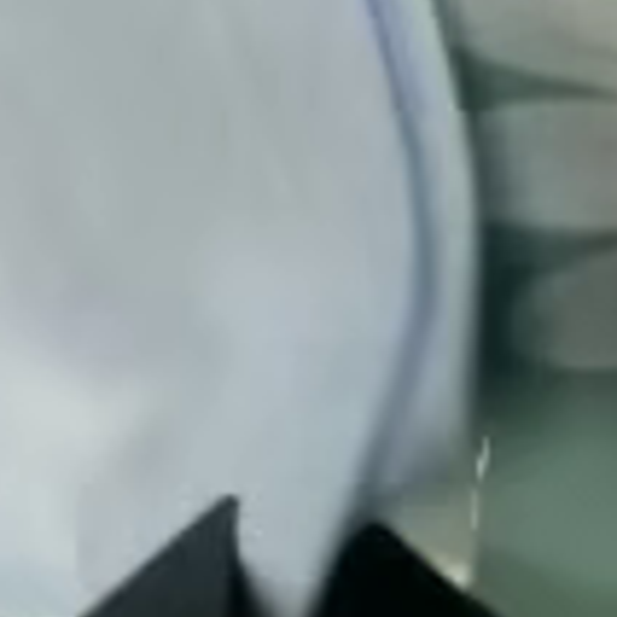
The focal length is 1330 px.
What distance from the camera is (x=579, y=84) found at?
118mm

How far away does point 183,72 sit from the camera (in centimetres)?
13.3

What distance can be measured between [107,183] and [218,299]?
0.019 metres

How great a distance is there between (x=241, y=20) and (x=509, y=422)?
55mm

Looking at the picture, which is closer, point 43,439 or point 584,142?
point 584,142

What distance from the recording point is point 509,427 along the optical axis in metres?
0.152

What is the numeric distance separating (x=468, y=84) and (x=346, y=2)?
14 mm

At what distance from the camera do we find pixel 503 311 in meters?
0.140

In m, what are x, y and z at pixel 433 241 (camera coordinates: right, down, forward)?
(0.013, -0.007, 0.136)

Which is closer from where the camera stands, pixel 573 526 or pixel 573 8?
pixel 573 8

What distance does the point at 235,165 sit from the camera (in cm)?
13.9

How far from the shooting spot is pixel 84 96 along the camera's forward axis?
0.140 meters

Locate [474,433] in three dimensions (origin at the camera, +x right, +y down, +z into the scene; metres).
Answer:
(0.019, 0.014, 0.154)

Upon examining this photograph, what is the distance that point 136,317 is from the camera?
0.159m

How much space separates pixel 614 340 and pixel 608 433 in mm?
14

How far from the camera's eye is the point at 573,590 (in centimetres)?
16.5

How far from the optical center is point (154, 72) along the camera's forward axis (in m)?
0.135

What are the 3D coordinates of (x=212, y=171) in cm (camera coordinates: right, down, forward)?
(-1.0, -1.4, 14.1)

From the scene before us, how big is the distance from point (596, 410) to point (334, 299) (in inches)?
1.20

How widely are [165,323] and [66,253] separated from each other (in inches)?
0.56
